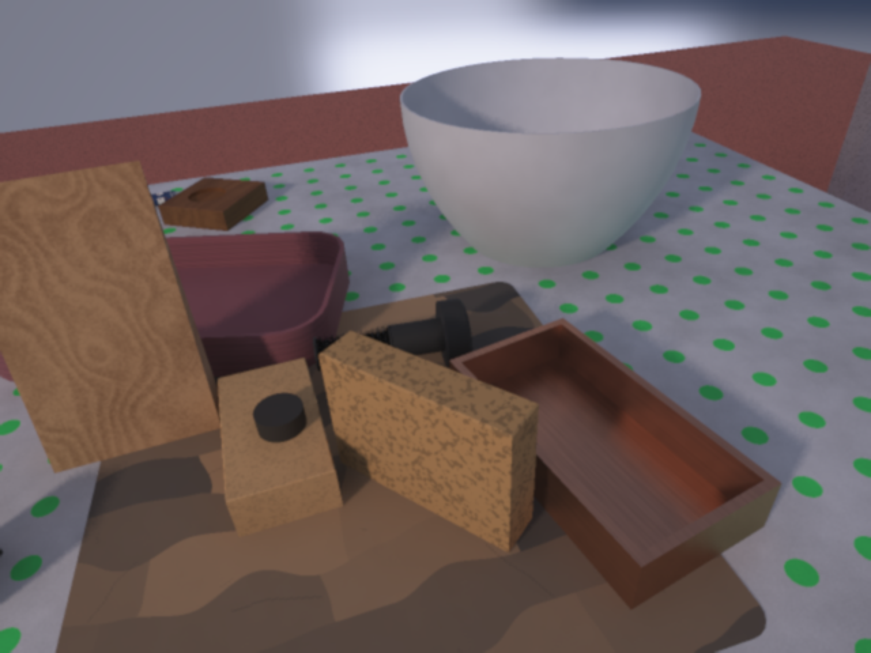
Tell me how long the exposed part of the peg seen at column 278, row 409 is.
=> 0.010 m.
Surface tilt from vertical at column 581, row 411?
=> 90°.
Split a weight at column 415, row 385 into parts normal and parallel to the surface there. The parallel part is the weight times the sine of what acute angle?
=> 1°.
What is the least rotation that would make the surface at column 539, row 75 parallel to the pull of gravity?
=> 4°.
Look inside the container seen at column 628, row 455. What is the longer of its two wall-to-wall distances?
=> 0.127 m.
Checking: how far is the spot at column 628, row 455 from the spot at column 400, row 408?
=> 0.114 m.
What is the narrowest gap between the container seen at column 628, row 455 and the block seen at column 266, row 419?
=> 0.069 m.
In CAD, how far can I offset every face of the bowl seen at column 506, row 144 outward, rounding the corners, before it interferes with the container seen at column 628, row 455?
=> 0.076 m.
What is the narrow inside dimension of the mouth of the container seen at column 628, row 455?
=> 0.063 m.
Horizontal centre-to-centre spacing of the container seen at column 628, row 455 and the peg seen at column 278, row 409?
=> 0.142 m.
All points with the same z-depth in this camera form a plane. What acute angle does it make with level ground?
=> 55°.
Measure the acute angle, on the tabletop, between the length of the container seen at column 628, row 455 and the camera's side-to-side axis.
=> 62°.
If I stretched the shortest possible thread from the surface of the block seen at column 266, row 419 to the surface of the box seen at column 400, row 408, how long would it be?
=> 0.004 m.
